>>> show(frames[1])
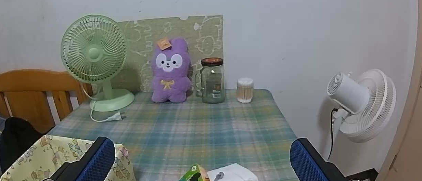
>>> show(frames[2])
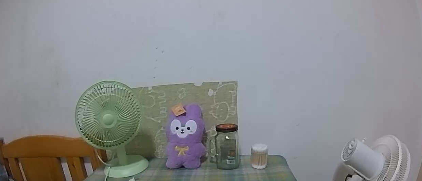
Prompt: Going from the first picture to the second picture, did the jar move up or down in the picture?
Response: Down

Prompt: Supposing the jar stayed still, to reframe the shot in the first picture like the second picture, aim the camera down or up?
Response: Up

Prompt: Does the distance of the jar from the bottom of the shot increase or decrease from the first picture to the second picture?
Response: Decrease

